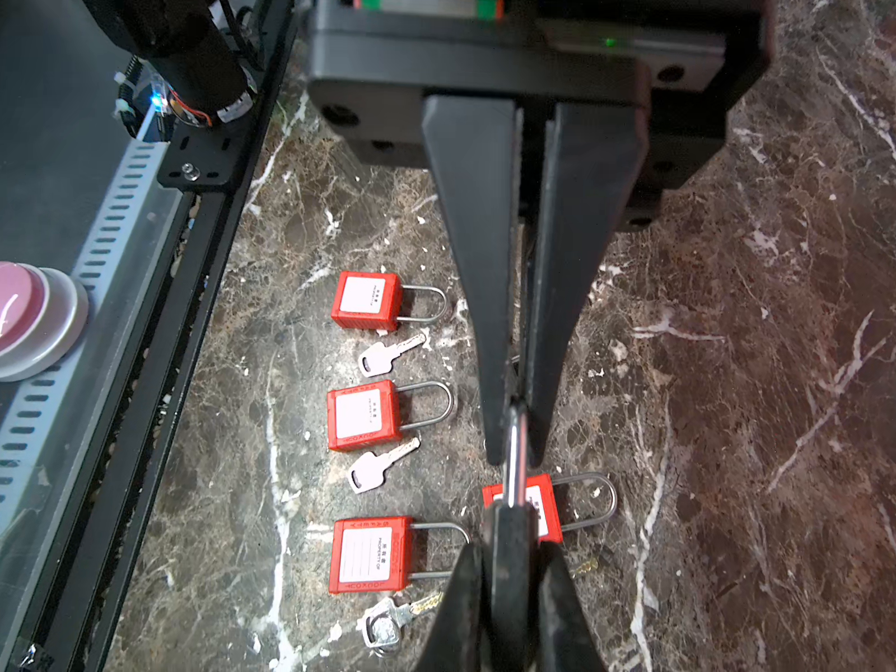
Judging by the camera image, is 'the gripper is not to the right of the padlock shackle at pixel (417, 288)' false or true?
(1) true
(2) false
(2)

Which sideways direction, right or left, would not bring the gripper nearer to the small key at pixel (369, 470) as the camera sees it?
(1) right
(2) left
(1)

